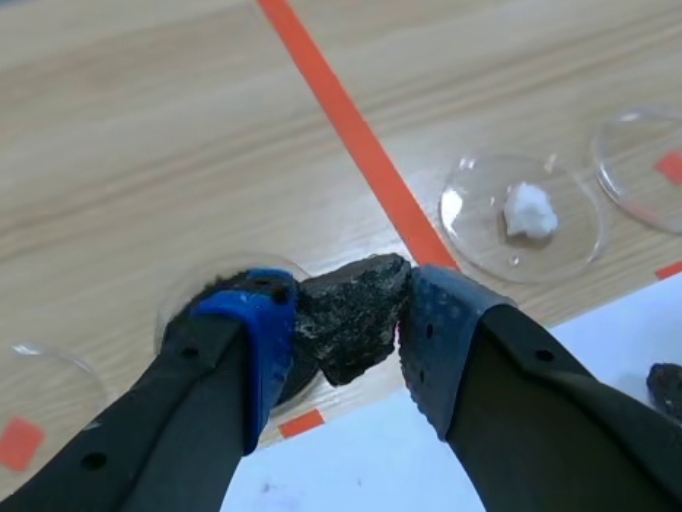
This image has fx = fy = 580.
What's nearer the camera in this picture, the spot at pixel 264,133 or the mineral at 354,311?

the mineral at 354,311

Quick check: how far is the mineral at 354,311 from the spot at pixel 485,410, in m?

0.037 m

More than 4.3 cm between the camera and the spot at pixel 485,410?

yes

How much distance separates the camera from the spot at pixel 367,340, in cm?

13.3 cm

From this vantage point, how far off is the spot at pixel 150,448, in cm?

7.3 cm

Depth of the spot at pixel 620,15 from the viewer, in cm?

44.2 cm

